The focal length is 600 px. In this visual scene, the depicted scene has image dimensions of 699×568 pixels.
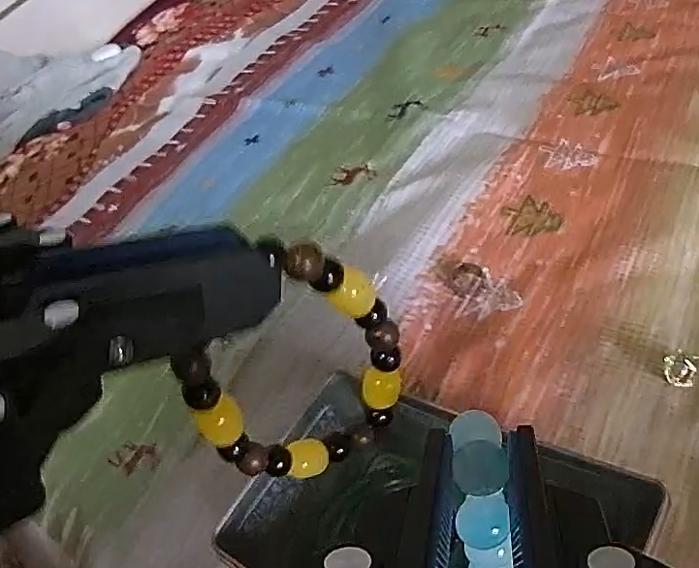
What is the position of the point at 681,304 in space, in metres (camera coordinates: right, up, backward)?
(0.176, -0.010, -0.283)

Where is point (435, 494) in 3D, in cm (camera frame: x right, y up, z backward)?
(1.4, -3.5, -9.5)

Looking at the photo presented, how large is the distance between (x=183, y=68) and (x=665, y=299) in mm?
646

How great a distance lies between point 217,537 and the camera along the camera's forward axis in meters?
0.21

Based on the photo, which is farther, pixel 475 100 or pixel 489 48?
pixel 489 48

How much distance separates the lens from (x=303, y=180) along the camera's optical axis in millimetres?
457

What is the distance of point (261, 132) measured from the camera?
53.1 cm

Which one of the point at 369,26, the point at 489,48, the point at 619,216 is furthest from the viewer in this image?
the point at 369,26

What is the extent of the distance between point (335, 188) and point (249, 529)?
27.8 cm

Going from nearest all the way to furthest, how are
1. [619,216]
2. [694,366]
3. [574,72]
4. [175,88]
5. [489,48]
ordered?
[694,366]
[619,216]
[574,72]
[489,48]
[175,88]

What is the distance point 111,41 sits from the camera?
886 mm

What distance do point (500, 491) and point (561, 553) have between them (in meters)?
0.04

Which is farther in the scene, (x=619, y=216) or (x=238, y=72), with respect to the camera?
(x=238, y=72)

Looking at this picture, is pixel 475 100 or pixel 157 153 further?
pixel 157 153

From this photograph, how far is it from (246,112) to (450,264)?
12.38 inches

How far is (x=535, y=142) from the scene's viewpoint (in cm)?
41.1

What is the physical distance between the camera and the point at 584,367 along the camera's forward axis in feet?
0.91

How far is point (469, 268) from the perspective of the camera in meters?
0.35

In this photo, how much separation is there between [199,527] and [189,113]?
1.526ft

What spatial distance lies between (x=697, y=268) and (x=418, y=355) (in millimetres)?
166

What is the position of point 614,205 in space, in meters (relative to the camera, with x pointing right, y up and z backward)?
(0.165, 0.051, -0.347)

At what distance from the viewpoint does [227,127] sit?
56.2 cm

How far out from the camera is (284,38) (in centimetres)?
67.9
